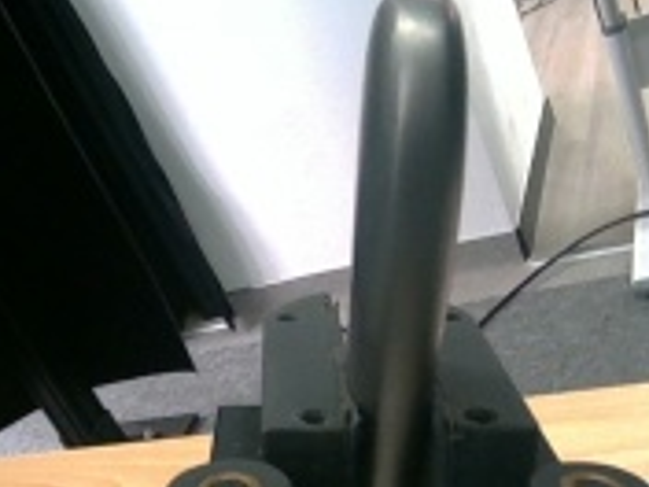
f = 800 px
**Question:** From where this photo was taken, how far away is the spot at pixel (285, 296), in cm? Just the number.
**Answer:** 204.8

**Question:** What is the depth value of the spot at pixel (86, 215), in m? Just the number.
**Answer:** 1.424

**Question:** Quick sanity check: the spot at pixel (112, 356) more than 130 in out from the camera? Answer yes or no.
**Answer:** no

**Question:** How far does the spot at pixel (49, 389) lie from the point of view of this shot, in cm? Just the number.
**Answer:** 156.1

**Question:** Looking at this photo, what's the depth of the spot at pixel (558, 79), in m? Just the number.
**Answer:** 2.753

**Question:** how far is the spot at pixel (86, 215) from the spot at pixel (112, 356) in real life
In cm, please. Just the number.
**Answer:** 30.8

